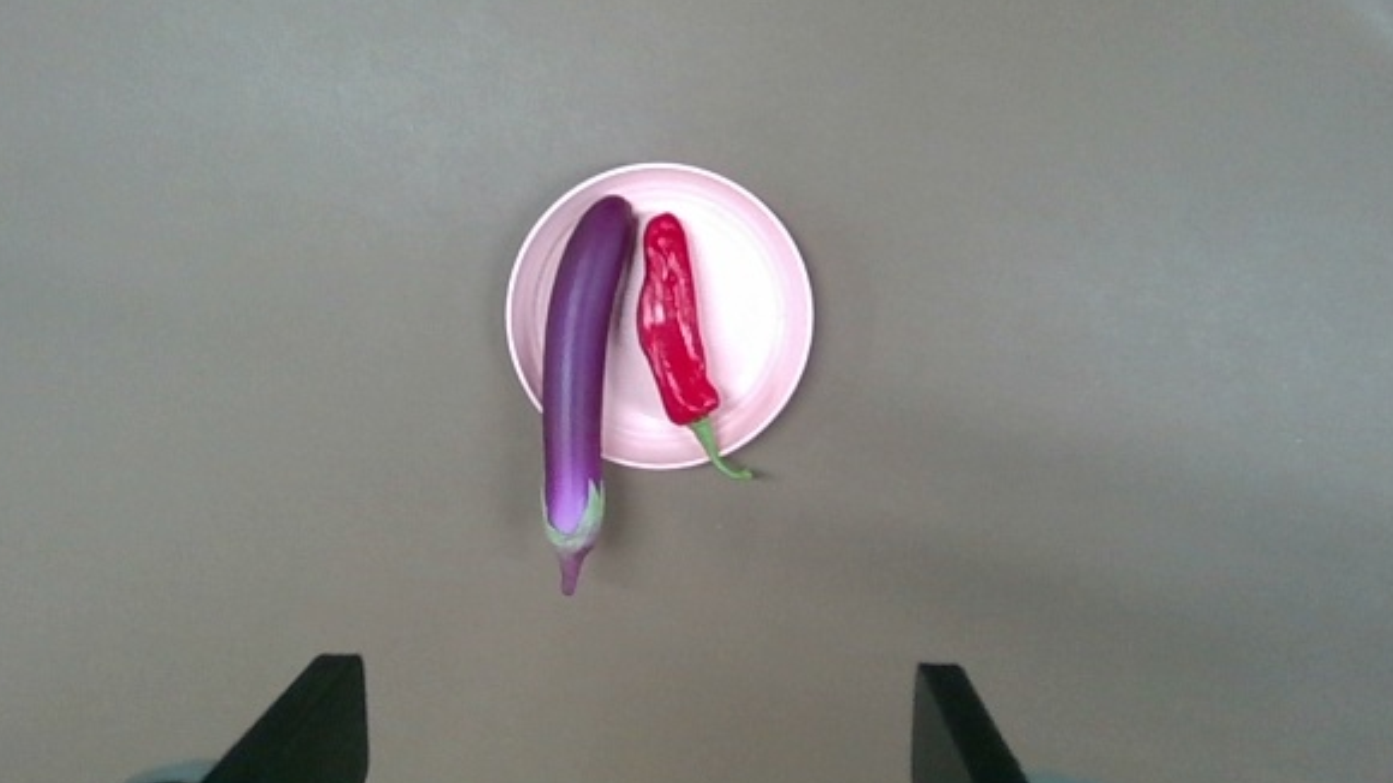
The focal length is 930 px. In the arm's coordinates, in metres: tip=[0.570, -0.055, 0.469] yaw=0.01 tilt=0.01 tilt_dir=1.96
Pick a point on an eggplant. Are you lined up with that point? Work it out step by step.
Eggplant: pixel (577, 356)
Going straight down, the gripper lands at: (686, 409)
Error right in the picture ≈ -0.066 m
Error up in the picture ≈ 0.037 m
Picture right, in the arm's axes = (cos(yaw), sin(yaw)) = (cos(0.01), sin(0.01)) = (1.000, 0.010)
Picture up, in the arm's axes = (-sin(yaw), cos(yaw)) = (-0.010, 1.000)
Move = error right × picture right + error up × picture up = -0.066 × (1.000, 0.010) + 0.037 × (-0.010, 1.000) = (-0.066, 0.036) m
Target = tip + move = (0.570, -0.055) + (-0.066, 0.036) = (0.504, -0.019) m
Length of the move = √((-0.066)² + 0.036²) = 0.075 m
Lined up (within 0.02 m)? 0.075 ≥ 0.02, so no
